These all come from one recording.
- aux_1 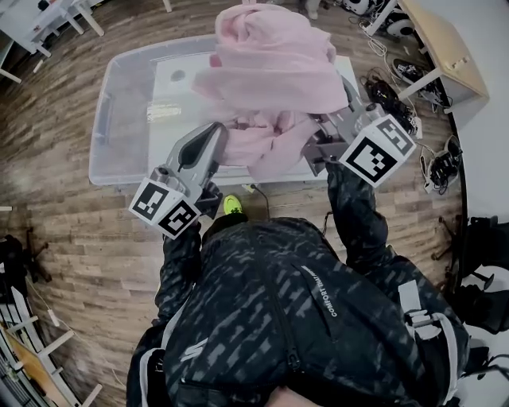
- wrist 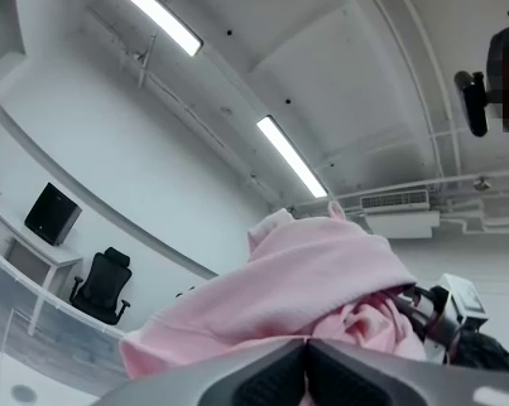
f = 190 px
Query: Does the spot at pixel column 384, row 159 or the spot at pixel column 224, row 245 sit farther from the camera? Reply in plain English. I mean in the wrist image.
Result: Between the spot at pixel column 384, row 159 and the spot at pixel column 224, row 245, the greater distance from the camera belongs to the spot at pixel column 224, row 245.
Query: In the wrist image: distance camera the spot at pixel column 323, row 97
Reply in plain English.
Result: From where the picture was taken, the spot at pixel column 323, row 97 is about 2.1 m away.
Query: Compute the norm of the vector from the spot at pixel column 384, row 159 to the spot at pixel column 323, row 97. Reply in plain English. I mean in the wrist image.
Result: Straight-line distance, the spot at pixel column 384, row 159 to the spot at pixel column 323, row 97: 1.1 m.
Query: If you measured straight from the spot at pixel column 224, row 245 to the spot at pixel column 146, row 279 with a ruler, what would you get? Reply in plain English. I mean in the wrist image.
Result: Going straight from the spot at pixel column 224, row 245 to the spot at pixel column 146, row 279 covers 1.2 m.
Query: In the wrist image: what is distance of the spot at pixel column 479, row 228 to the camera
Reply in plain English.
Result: The spot at pixel column 479, row 228 sits 1.3 m from the camera.
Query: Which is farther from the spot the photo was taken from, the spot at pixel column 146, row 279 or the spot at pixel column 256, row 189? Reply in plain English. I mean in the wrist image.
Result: Checking the spot at pixel column 146, row 279 against the spot at pixel column 256, row 189, the farther from the camera turns out to be the spot at pixel column 256, row 189.
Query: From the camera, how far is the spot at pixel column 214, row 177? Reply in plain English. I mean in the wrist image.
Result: The spot at pixel column 214, row 177 lies at roughly 3.2 m from the camera.
